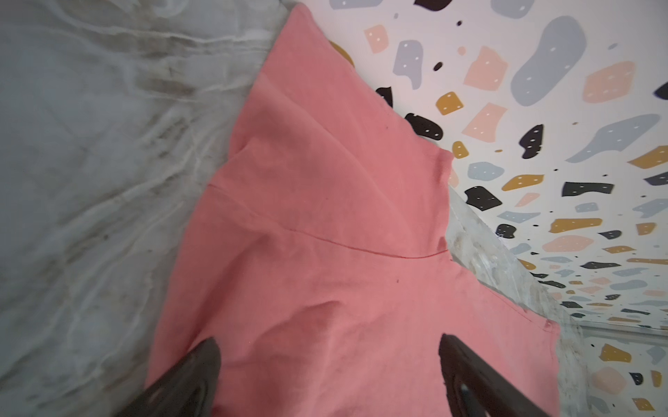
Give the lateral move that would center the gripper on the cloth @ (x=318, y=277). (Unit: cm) 0.5 cm to the left.
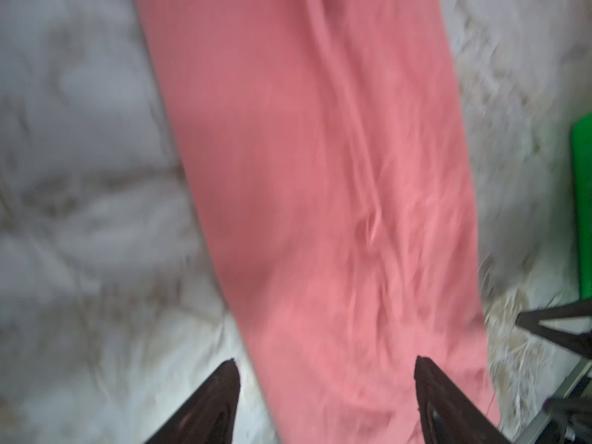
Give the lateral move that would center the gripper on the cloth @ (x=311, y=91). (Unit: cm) 0.8 cm to the left.
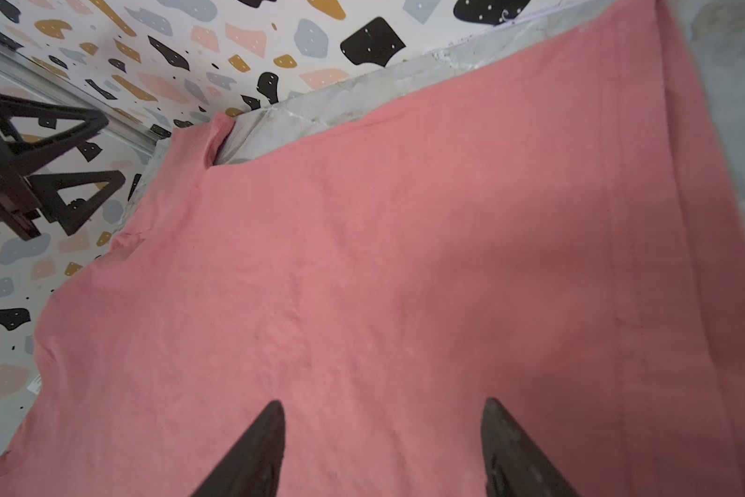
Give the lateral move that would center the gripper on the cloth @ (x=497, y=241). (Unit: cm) 5.3 cm to the right.
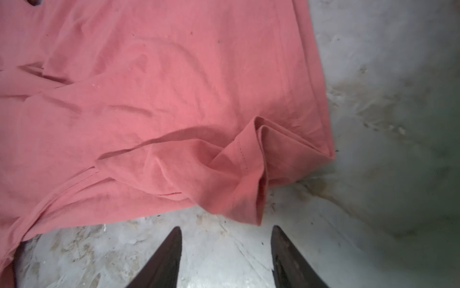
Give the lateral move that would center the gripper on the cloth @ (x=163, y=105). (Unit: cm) 6.5 cm to the left.
